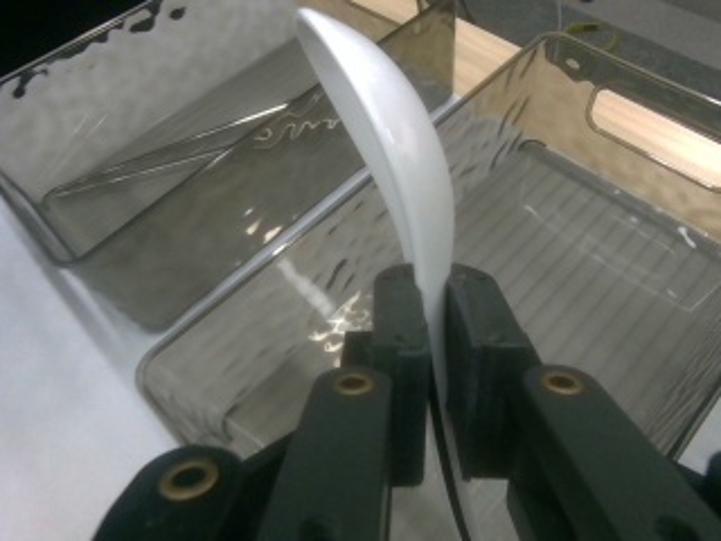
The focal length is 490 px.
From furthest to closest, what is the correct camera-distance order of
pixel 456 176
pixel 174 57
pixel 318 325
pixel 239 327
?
1. pixel 174 57
2. pixel 456 176
3. pixel 318 325
4. pixel 239 327

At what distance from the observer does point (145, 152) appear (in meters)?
0.352

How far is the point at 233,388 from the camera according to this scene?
9.42 inches

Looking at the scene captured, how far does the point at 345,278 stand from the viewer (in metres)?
0.253

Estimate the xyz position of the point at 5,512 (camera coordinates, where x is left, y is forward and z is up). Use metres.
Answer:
(0.165, 0.236, -0.113)

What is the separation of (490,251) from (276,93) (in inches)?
8.08

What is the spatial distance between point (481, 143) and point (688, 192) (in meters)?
0.116

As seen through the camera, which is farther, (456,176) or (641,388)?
(456,176)

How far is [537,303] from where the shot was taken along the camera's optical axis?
0.254 meters

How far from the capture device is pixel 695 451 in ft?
0.685

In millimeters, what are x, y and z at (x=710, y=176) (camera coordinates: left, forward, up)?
(-180, 240, 48)

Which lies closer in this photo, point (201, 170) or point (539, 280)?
point (201, 170)

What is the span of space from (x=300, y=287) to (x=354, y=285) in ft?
0.140

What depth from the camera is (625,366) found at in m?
0.230

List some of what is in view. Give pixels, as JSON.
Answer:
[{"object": "white spoon", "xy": [395, 145]}]

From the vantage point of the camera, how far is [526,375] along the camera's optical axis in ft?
0.224

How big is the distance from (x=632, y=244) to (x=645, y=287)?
28 millimetres

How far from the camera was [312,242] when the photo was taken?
21.4 centimetres
